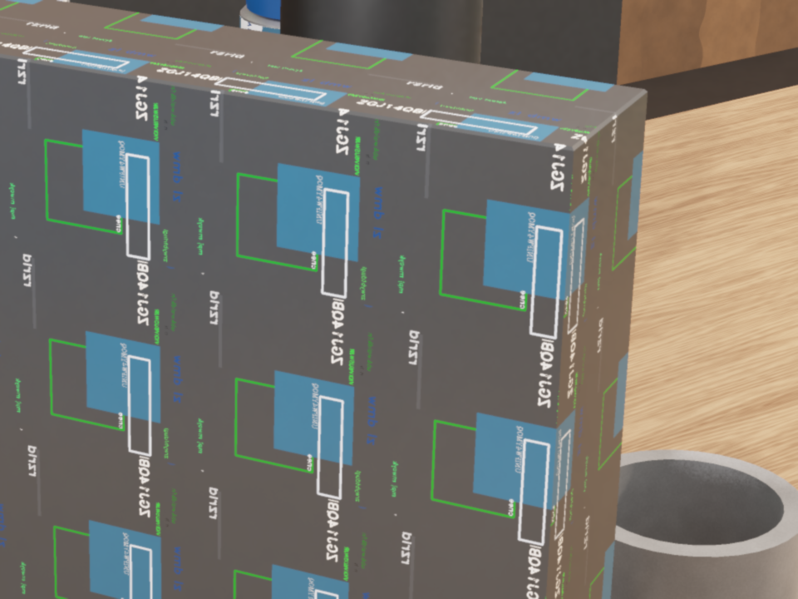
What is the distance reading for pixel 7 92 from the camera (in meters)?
0.65

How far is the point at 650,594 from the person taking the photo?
91.3 centimetres

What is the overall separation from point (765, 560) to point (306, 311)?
335 millimetres

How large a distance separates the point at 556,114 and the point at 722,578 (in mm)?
341

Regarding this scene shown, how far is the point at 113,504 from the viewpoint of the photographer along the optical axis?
68.4 centimetres

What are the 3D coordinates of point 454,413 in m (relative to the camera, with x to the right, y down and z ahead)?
(0.014, 0.030, 0.628)

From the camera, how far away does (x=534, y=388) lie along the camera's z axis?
0.62 m

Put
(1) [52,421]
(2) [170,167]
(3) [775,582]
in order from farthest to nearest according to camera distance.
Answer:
(3) [775,582], (1) [52,421], (2) [170,167]

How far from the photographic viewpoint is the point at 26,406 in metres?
0.69

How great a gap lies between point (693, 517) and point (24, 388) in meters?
0.39

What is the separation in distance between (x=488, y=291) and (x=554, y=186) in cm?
3.5

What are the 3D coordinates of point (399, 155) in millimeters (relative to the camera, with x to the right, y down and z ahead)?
(0, -37, 610)

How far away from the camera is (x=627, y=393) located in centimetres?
116.2

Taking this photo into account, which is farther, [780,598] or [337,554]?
[780,598]

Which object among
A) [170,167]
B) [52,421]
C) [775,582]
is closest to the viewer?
[170,167]

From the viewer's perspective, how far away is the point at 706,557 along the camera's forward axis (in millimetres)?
904

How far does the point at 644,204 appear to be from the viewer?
1423mm

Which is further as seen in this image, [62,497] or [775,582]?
[775,582]

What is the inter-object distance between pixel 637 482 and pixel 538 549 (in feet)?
1.17

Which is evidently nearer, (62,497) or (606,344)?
(606,344)

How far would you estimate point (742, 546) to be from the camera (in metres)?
0.91

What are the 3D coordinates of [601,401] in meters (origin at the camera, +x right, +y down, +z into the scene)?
(0.055, 0.028, 0.651)

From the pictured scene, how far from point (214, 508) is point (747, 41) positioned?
4.36 m
